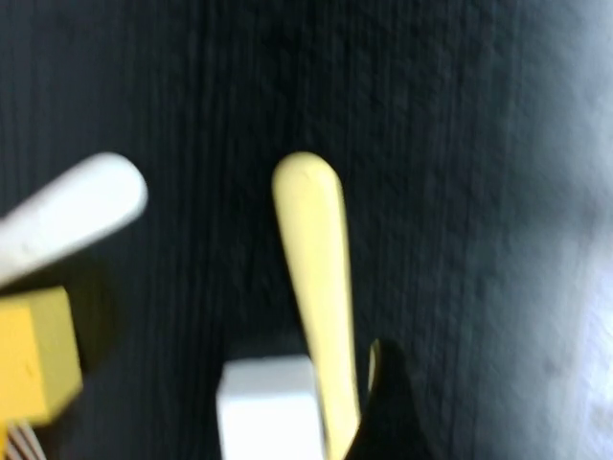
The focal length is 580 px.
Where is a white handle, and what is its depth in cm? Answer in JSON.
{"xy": [81, 206], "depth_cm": 19.8}
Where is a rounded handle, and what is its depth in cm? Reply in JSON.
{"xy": [308, 219], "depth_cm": 19.3}
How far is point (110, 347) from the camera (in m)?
0.208
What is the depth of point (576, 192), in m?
0.200
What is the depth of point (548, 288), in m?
0.206
